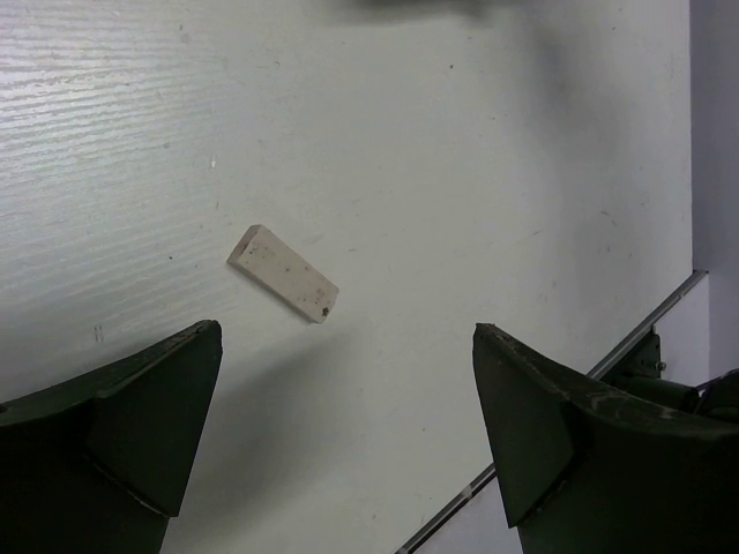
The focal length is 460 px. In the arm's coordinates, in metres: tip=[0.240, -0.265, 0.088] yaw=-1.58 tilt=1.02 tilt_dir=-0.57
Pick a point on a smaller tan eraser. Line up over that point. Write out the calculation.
Smaller tan eraser: pixel (260, 254)
Where the gripper would land: (243, 308)
Error right in the image ≈ 0.003 m
Error up in the image ≈ 0.025 m
Image right, in the arm's axes = (cos(yaw), sin(yaw)) = (cos(-1.58), sin(-1.58)) = (-0.009, -1.000)
Image up, in the arm's axes = (-sin(yaw), cos(yaw)) = (1.000, -0.009)
Move = error right * image right + error up * image up = 0.003 * (-0.009, -1.000) + 0.025 * (1.000, -0.009) = (0.025, -0.003) m
Goal = tip + move = (0.240, -0.265) + (0.025, -0.003) = (0.265, -0.268) m
Length of the move = sqrt(0.025^2 + (-0.003)^2) = 0.025 m
Lined up before the move (within 0.02 m)? 0.025 >= 0.02, so no
